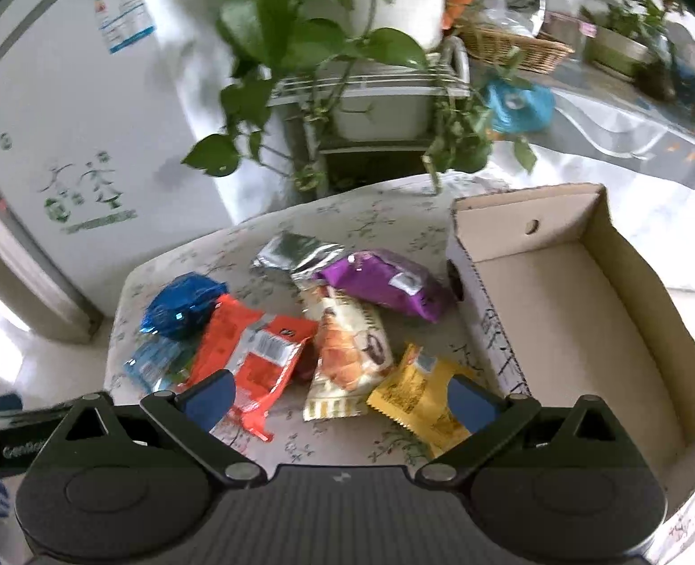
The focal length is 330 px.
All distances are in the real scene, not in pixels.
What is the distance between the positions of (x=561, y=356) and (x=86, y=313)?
978 mm

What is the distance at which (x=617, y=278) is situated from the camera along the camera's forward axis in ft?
0.887

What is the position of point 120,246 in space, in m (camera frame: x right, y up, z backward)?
(-0.385, 0.066, -0.469)

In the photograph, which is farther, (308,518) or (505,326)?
(505,326)

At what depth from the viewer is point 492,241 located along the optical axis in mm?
294

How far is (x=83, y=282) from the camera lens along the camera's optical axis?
57.6 centimetres

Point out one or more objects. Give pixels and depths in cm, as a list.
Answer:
- purple packet (387,282): 26.0 cm
- white rack (364,91): 30.7 cm
- empty cardboard box (574,305): 27.3 cm
- croissant packet (346,350): 23.8 cm
- yellow packet (418,394): 21.3 cm

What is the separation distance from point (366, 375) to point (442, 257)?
175 mm

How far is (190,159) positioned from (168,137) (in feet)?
0.194

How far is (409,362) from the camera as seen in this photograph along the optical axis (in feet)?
0.748

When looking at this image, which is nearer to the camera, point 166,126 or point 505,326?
point 505,326

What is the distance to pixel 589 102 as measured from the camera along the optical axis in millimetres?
326

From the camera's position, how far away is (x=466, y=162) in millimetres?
376

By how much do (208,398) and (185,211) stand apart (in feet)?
1.234

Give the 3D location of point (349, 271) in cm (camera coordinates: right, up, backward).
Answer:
(0.1, 0.9, -27.9)

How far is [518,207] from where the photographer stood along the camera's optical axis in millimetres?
269

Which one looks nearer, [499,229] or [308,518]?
[308,518]

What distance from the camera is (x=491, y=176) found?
442 mm
